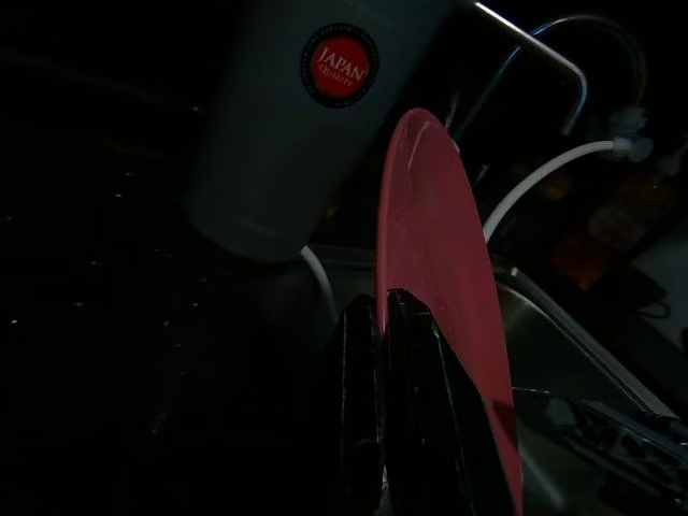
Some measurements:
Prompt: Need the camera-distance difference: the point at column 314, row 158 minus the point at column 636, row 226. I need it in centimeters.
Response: -44.0 centimetres

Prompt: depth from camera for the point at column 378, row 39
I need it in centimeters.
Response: 26.7 centimetres

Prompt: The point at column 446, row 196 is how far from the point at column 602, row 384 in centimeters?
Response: 51.5 centimetres

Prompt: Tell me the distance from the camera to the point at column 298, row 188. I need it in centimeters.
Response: 32.4 centimetres

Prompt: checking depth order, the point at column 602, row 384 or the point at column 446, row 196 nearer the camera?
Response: The point at column 446, row 196

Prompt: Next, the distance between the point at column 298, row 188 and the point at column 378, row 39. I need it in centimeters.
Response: 11.5 centimetres

